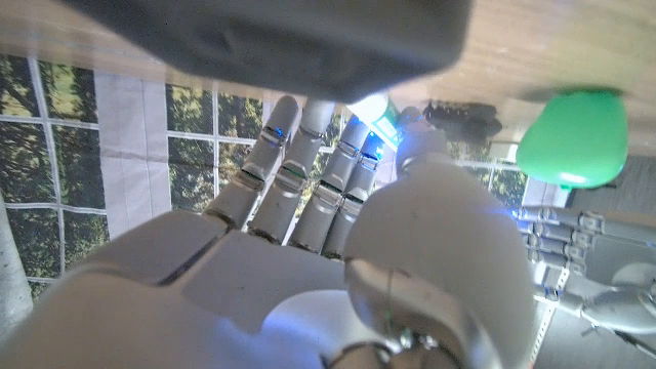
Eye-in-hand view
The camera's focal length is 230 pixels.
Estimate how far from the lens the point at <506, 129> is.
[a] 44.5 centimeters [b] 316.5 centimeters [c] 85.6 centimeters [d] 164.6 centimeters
a
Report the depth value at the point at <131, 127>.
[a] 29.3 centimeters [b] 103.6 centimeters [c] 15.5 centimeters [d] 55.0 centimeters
d
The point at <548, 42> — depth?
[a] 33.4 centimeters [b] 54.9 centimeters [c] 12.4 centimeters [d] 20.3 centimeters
c
